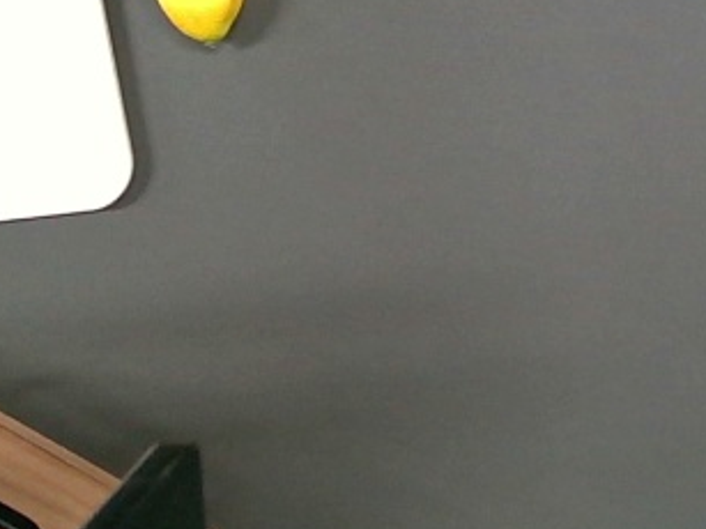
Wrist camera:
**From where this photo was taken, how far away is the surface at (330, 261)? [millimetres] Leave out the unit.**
648

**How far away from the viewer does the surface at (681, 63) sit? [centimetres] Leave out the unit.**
56.7

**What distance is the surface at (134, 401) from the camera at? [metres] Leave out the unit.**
0.703

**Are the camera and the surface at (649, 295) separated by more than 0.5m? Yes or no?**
yes

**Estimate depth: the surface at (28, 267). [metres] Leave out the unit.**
0.686

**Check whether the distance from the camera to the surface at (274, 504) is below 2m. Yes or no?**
yes

